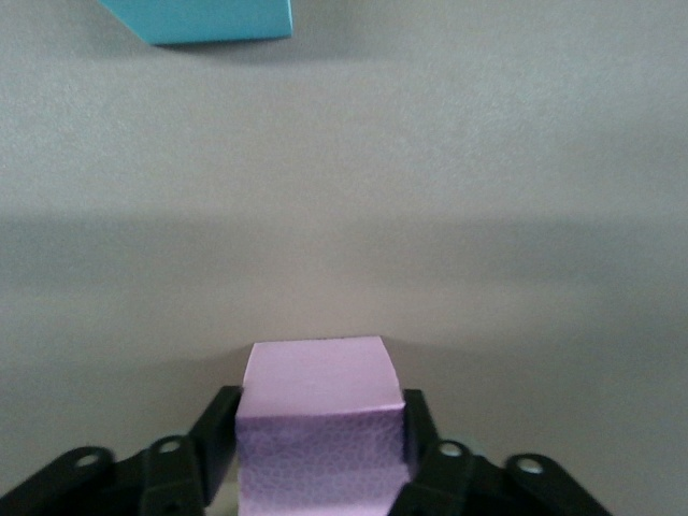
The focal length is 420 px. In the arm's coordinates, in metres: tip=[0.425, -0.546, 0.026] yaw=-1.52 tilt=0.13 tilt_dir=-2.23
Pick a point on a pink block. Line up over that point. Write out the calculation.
Pink block: pixel (319, 413)
Where the gripper would land: (321, 420)
Offset right in the image: about -0.001 m
Offset up in the image: about 0.021 m
Image right, in the arm's axes = (cos(yaw), sin(yaw)) = (cos(-1.52), sin(-1.52)) = (0.051, -0.999)
Image up, in the arm's axes = (-sin(yaw), cos(yaw)) = (0.999, 0.051)
Move = offset right * image right + offset up * image up = -0.001 * (0.051, -0.999) + 0.021 * (0.999, 0.051) = (0.021, 0.002) m
Target = tip + move = (0.425, -0.546) + (0.021, 0.002) = (0.446, -0.544) m
Length of the move = sqrt(0.021^2 + 0.002^2) = 0.021 m
Lined up to begin with (within 0.02 m)? 0.021 >= 0.02, so no
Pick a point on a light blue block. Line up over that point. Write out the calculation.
Light blue block: pixel (205, 19)
Where the gripper would land: (321, 420)
Offset right in the image: about -0.036 m
Offset up in the image: about 0.152 m
Image right, in the arm's axes = (cos(yaw), sin(yaw)) = (cos(-1.52), sin(-1.52)) = (0.051, -0.999)
Image up, in the arm's axes = (-sin(yaw), cos(yaw)) = (0.999, 0.051)
Move = offset right * image right + offset up * image up = -0.036 * (0.051, -0.999) + 0.152 * (0.999, 0.051) = (0.150, 0.044) m
Target = tip + move = (0.425, -0.546) + (0.150, 0.044) = (0.575, -0.502) m
Length of the move = sqrt(0.150^2 + 0.044^2) = 0.156 m
Lined up to begin with (within 0.02 m)? 0.156 >= 0.02, so no
